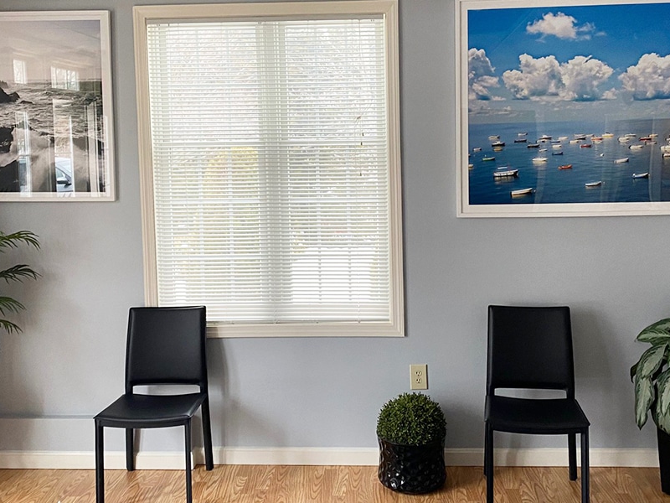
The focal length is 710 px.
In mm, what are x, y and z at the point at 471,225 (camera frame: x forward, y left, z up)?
(3186, -613, 119)

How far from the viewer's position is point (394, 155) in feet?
10.4

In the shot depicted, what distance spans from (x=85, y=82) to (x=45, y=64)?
0.65 ft

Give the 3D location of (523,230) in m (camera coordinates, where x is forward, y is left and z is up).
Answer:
(3.17, -0.84, 0.09)

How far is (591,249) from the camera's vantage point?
10.3 feet

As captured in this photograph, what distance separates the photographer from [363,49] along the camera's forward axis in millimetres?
3179

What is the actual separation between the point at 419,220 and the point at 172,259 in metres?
1.15

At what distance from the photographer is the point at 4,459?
11.3 feet

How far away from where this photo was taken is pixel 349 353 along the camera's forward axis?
3293mm

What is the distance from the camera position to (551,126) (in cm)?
310

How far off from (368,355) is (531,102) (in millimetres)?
1344

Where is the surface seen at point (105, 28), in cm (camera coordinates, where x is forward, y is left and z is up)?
(322, 102, 99)

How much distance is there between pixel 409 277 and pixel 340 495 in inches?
39.0

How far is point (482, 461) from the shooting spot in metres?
3.26

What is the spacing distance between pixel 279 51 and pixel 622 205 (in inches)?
65.7

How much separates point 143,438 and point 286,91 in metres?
1.74

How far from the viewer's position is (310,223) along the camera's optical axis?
327 centimetres

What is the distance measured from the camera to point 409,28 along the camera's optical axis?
313cm
